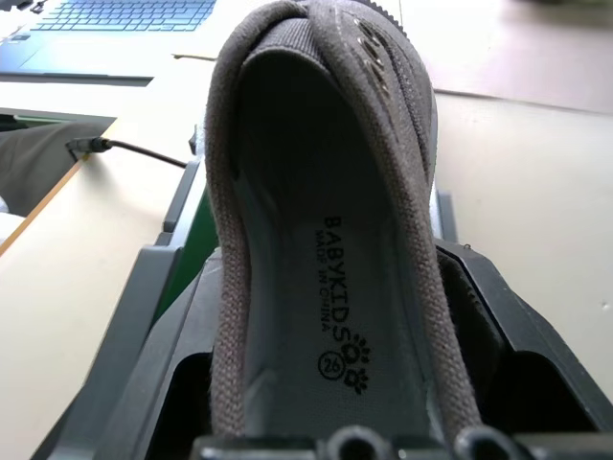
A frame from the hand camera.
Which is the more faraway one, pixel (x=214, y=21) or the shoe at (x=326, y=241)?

Pixel (x=214, y=21).

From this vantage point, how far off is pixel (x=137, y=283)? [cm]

12.9 centimeters.

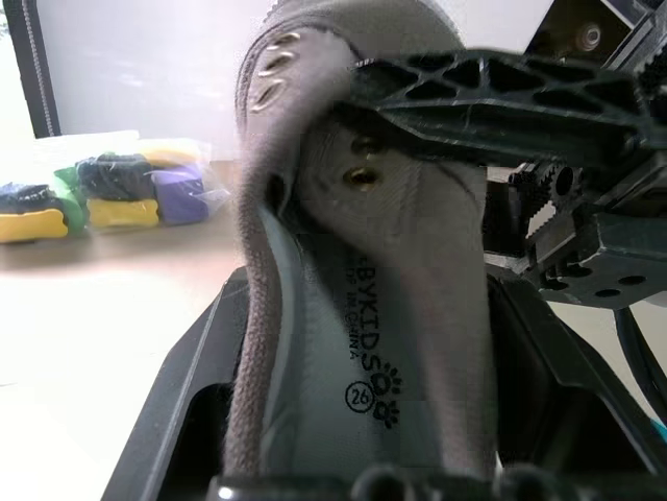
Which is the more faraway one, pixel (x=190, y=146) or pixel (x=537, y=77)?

Pixel (x=190, y=146).

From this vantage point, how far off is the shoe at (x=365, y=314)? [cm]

7.8 centimeters.

